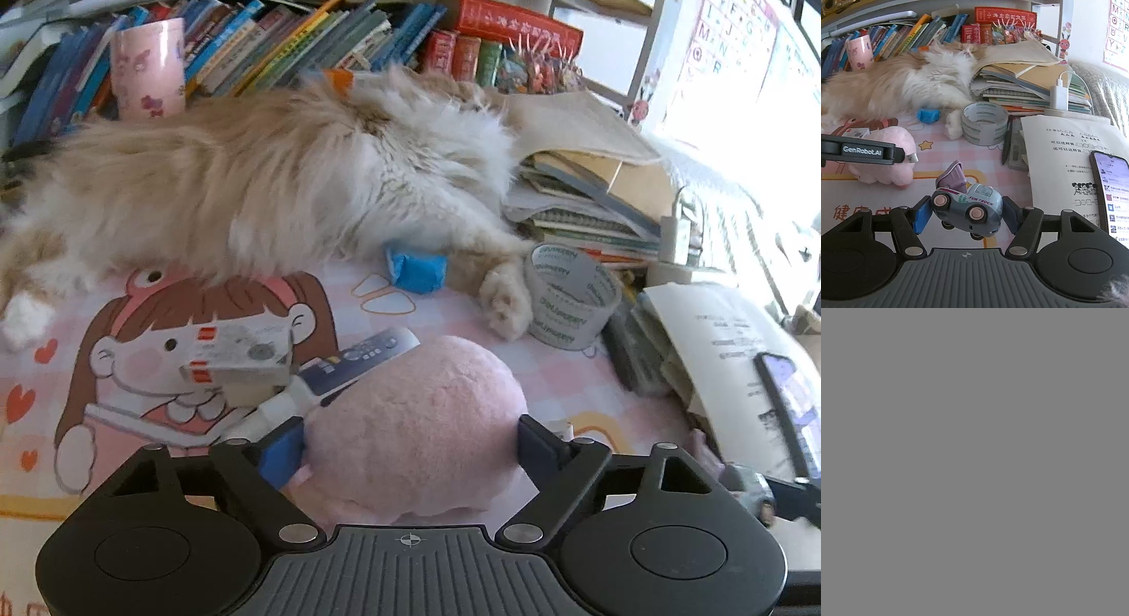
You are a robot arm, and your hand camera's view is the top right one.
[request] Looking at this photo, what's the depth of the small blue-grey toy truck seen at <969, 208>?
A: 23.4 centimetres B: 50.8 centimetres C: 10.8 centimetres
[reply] C
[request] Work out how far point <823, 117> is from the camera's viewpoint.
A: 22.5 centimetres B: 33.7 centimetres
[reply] B
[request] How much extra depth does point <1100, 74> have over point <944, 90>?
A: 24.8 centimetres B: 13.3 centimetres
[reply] A
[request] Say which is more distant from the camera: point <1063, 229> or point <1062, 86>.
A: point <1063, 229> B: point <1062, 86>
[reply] B
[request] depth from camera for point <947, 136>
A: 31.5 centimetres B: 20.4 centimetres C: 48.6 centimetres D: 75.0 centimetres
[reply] A
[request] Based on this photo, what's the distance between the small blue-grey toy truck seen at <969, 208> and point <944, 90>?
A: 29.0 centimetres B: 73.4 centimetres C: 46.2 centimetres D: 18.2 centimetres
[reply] A
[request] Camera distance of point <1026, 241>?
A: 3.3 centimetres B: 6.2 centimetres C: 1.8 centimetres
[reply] B
